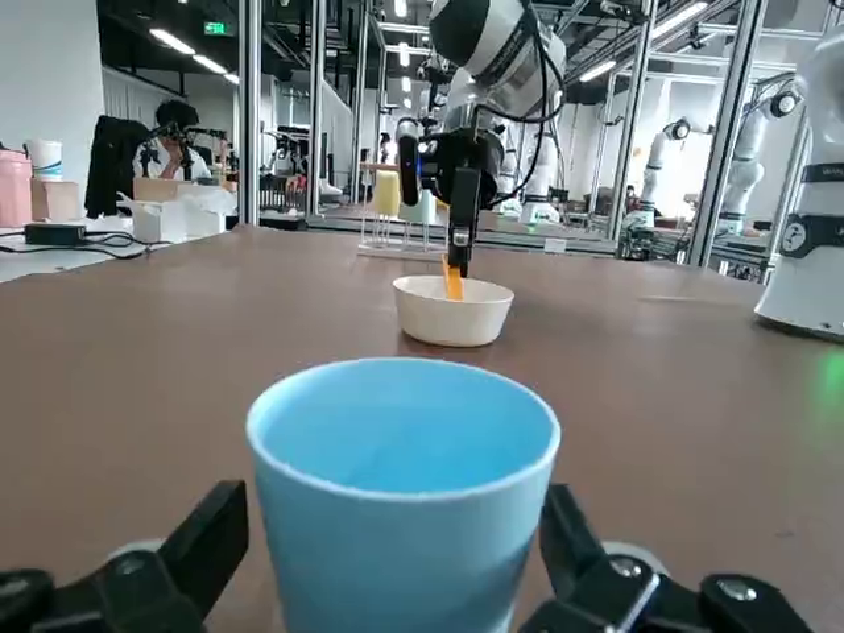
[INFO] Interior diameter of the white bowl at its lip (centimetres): 10.0
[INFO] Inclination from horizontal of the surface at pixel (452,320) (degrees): 81
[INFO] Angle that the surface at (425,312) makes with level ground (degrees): 79
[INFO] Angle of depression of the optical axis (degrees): 14
